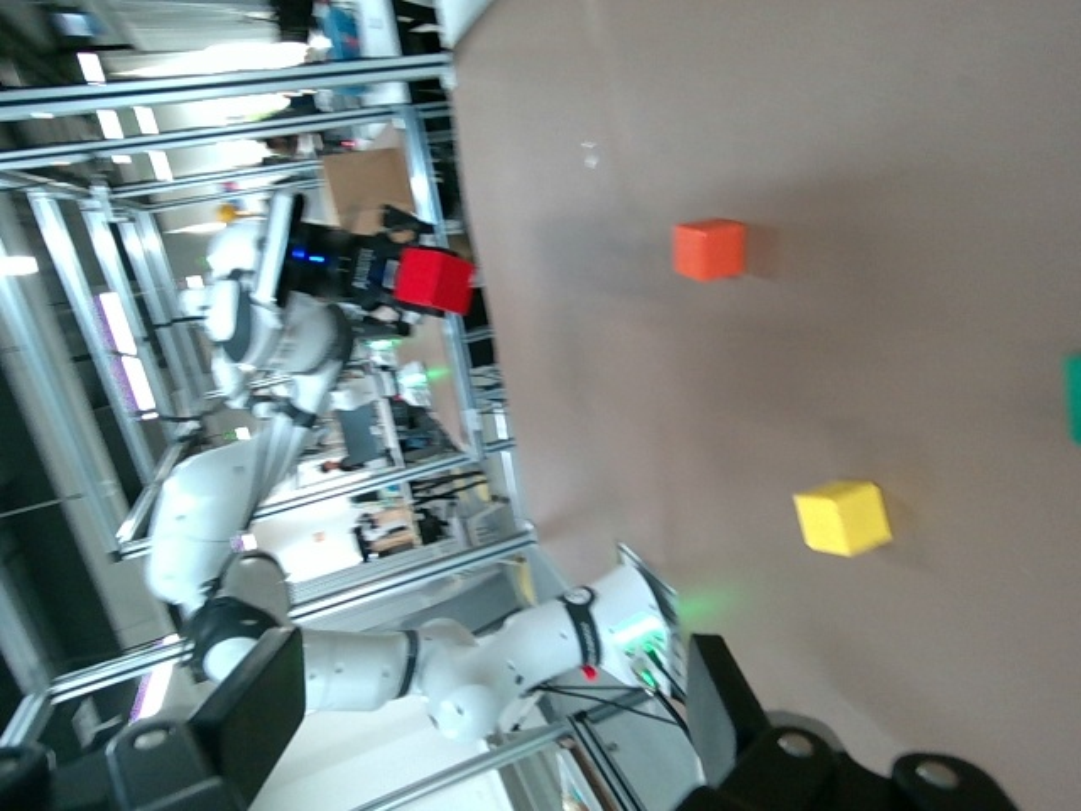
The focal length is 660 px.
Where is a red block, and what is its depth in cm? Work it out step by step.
Location: (433, 277)
Edges: (397, 271), (470, 286)
Size in the image = sqrt((470 - 397)^2 + (286 - 271)^2) = 75 px
Real size ≈ 6.1 cm
Distance = focal length * real size / size in the image = 660 * 6.1 / 75 = 53.7 cm
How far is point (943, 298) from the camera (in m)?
0.45
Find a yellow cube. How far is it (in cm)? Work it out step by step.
Location: (841, 514)
Edges: (803, 529), (884, 508)
Size in the image = sqrt((884 - 803)^2 + (529 - 508)^2) = 84 px
Real size ≈ 6.9 cm
Distance = focal length * real size / size in the image = 660 * 6.9 / 84 = 54.2 cm
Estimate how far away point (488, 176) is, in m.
1.32
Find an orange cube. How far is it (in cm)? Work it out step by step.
Location: (711, 245)
Edges: (674, 250), (744, 250)
Size in the image = 744 - 674 = 70 px
Real size ≈ 6.7 cm
Distance = focal length * real size / size in the image = 660 * 6.7 / 70 = 63.2 cm
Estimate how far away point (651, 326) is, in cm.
85.1
